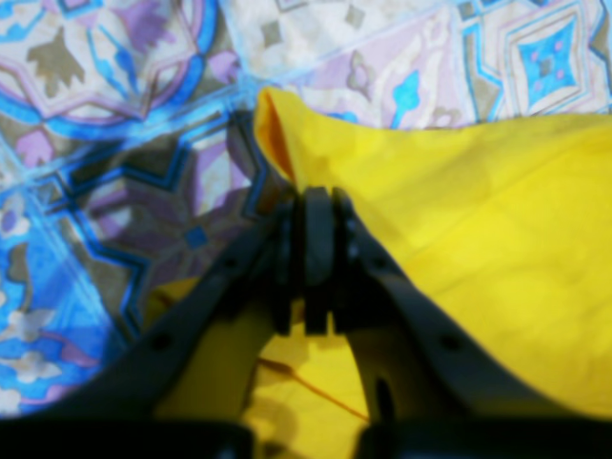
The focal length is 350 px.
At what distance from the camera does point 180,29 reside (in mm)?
122

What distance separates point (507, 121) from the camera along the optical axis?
0.157 m

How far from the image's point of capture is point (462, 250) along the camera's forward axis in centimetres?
15.2

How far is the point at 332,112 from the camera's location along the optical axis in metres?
0.139

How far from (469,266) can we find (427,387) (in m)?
0.109

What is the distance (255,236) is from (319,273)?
0.021 meters

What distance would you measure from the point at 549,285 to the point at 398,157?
10.4 centimetres

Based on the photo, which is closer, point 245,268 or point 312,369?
point 245,268

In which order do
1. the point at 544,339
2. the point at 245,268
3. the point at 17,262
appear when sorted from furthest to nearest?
the point at 544,339, the point at 17,262, the point at 245,268

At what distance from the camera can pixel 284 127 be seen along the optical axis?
12.8 cm

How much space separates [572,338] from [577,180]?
0.268 feet

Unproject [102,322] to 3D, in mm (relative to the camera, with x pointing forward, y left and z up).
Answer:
(131, 77, -35)

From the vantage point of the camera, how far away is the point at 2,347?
125mm

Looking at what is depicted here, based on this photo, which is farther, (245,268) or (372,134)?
(372,134)

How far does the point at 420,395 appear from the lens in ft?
0.206

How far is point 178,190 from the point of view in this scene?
131 millimetres

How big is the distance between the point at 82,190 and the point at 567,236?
21.1 centimetres

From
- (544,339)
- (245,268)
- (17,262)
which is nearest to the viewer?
(245,268)

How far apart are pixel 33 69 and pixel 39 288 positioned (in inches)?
2.96

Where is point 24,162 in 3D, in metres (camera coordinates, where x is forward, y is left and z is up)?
(0.119, 0.096, 0.023)

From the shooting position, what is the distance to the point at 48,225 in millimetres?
123

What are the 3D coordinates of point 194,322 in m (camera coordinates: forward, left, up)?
(0.069, 0.022, -0.019)
